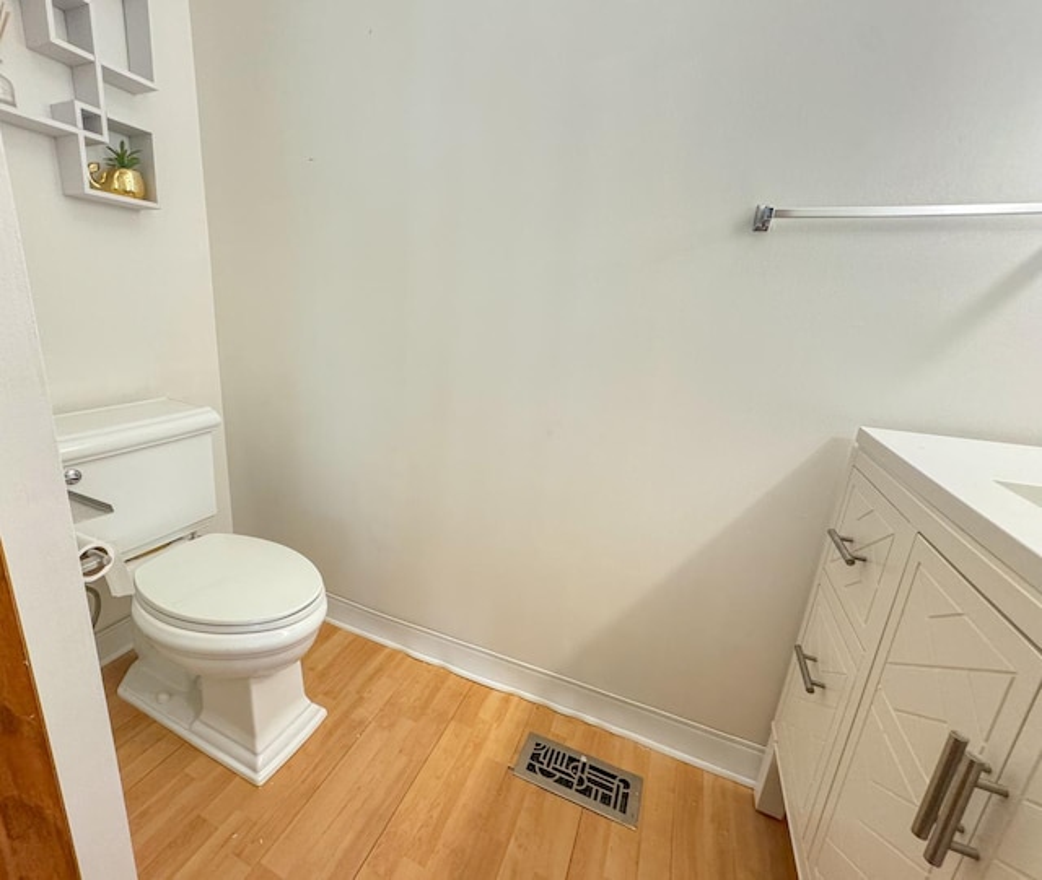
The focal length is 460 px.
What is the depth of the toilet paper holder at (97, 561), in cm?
94.0
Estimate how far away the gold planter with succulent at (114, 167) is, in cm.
128.1
